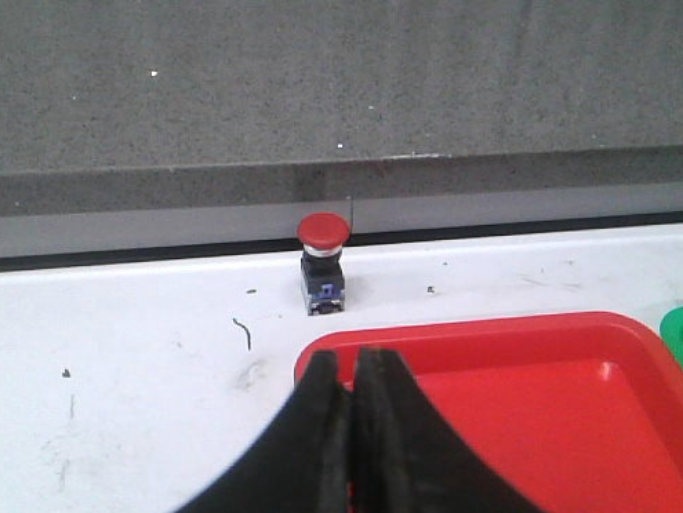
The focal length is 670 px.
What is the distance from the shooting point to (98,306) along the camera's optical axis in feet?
1.744

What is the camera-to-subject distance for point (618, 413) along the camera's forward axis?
0.461 m

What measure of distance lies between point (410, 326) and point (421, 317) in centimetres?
1.3

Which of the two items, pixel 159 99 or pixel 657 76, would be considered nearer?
pixel 159 99

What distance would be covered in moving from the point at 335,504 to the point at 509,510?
19mm

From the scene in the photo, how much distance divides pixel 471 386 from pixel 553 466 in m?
0.076

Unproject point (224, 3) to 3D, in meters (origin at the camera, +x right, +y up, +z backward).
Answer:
(-0.130, 0.280, -0.751)

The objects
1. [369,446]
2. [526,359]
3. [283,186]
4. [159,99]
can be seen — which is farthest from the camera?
[159,99]

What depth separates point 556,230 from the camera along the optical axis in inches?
24.24

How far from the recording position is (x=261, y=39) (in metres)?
0.685

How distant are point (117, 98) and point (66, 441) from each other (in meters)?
0.290

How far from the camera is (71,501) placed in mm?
413

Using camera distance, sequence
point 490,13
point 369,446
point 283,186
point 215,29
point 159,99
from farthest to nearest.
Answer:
point 490,13, point 215,29, point 159,99, point 283,186, point 369,446

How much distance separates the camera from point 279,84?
612 millimetres

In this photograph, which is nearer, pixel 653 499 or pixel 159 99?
pixel 653 499

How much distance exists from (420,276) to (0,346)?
0.323 metres

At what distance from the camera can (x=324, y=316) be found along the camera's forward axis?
530 millimetres

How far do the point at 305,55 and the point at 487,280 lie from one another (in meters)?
0.283

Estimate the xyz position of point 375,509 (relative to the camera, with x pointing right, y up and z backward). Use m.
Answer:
(0.004, -0.032, -0.086)

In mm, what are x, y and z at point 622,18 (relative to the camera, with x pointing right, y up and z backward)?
(318, 269, -758)

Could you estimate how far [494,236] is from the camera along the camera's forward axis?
609mm

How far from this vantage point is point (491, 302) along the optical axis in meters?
0.545

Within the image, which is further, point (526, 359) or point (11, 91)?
point (11, 91)
